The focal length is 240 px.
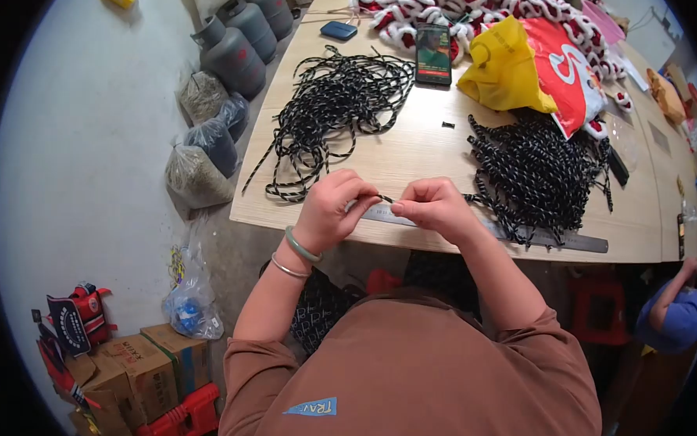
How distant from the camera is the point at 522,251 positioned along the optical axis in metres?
0.34

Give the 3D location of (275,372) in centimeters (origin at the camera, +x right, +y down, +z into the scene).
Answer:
(-10.5, 21.7, 27.6)

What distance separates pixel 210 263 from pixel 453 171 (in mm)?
1394

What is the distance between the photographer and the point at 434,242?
0.38 metres

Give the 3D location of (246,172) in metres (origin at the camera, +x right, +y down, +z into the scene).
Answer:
(-0.213, -0.092, 0.463)

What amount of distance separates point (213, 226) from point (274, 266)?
1.20 meters

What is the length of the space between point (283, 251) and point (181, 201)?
123.2cm

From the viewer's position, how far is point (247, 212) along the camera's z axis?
44.9cm

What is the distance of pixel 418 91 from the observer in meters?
0.43

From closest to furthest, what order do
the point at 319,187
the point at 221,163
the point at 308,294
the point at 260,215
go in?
1. the point at 319,187
2. the point at 260,215
3. the point at 308,294
4. the point at 221,163

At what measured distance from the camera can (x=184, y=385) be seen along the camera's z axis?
2.562 feet

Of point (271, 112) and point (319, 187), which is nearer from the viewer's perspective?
point (319, 187)

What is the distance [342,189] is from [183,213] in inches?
53.45

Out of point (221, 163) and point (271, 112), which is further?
point (221, 163)

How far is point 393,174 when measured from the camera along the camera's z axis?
1.314 feet

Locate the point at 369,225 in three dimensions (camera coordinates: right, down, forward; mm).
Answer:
(36, 12, 406)

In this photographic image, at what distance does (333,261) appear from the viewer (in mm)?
1060

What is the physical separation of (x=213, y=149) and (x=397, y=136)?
1.14 metres

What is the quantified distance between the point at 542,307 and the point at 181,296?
1.45 metres

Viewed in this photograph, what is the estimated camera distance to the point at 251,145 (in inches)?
18.60

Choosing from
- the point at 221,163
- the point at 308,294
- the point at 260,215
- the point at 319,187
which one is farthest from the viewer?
the point at 221,163

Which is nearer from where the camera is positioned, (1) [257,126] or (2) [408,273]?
(1) [257,126]

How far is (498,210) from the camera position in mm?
341
